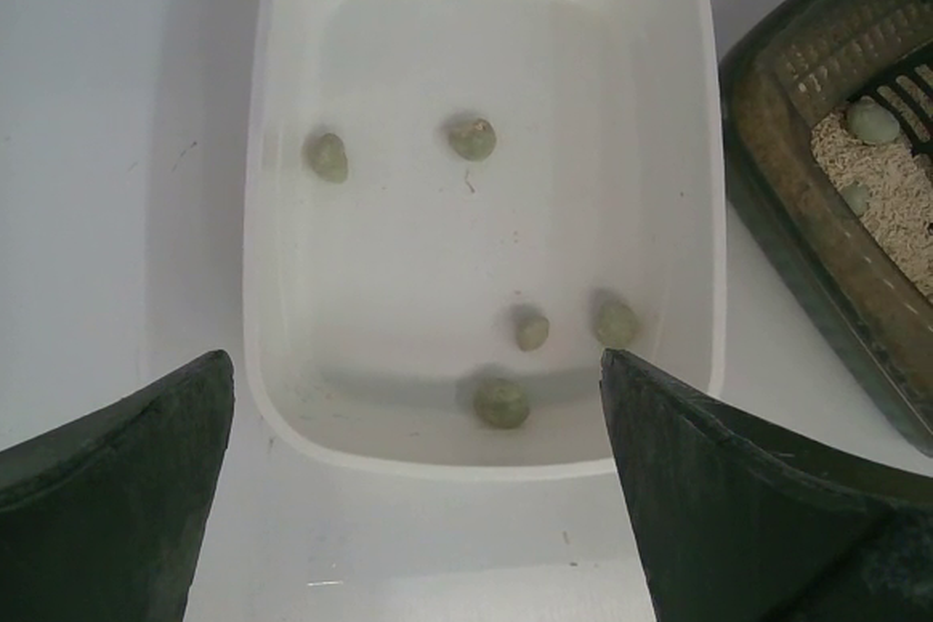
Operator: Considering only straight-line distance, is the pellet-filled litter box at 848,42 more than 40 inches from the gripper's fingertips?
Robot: No
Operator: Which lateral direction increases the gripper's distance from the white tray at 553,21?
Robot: Left
